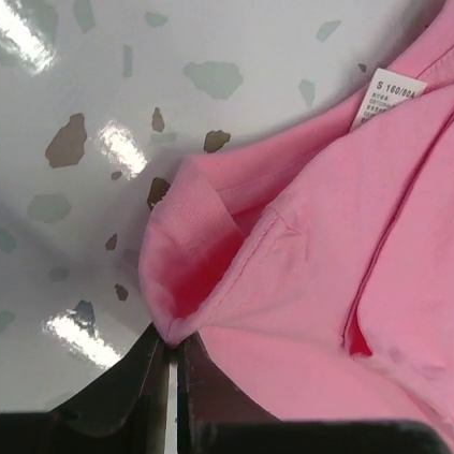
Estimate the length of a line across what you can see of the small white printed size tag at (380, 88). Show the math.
Physical size: about 1.6 cm
Opposite edges: (373, 75), (390, 108)
Size in the image = sqrt((390 - 373)^2 + (108 - 75)^2) = 37 px
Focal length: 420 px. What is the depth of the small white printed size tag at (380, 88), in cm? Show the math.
Depth = focal length * physical size / size in the image = 420 * 1.6 / 37 = 18.2 cm
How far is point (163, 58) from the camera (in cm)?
15.2
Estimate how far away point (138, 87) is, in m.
0.152
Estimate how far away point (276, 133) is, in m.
0.179
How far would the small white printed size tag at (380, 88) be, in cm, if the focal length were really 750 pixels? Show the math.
Depth = focal length * physical size / size in the image = 750 * 1.6 / 37 = 32.4 cm
